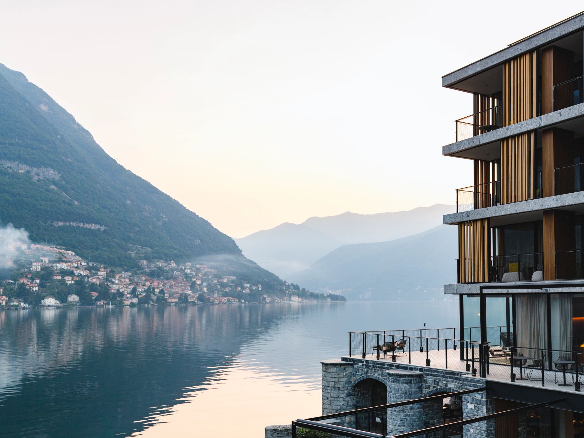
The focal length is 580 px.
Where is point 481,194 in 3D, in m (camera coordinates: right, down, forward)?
(9.54, -1.25, 28.96)

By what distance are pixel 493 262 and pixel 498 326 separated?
435 centimetres

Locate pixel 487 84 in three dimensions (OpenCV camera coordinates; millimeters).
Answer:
(9908, -6806, 29159)

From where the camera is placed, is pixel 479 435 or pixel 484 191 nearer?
pixel 479 435

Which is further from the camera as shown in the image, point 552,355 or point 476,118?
point 476,118

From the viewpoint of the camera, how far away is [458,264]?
94.0 feet

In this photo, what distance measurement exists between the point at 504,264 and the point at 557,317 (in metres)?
4.73

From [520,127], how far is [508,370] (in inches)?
413

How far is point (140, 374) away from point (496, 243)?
45038mm

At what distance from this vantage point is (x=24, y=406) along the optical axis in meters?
44.8

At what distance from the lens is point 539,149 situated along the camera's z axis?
2614cm

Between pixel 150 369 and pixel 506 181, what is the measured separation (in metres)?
49.5

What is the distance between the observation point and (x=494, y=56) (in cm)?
2700

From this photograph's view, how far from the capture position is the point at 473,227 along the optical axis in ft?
91.9

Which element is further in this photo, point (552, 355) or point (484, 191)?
point (484, 191)

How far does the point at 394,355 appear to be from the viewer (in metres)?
27.3

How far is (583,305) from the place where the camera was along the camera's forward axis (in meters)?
22.4

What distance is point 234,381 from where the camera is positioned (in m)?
57.6

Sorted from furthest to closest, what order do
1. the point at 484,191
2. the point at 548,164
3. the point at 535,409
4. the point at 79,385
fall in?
the point at 79,385
the point at 484,191
the point at 548,164
the point at 535,409

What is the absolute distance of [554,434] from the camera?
20.6m

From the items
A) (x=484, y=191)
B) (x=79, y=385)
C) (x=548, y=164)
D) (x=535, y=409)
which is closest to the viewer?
(x=535, y=409)

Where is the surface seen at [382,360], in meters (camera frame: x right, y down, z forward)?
(4.23, 6.63, 27.01)

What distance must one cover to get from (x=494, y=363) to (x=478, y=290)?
513cm
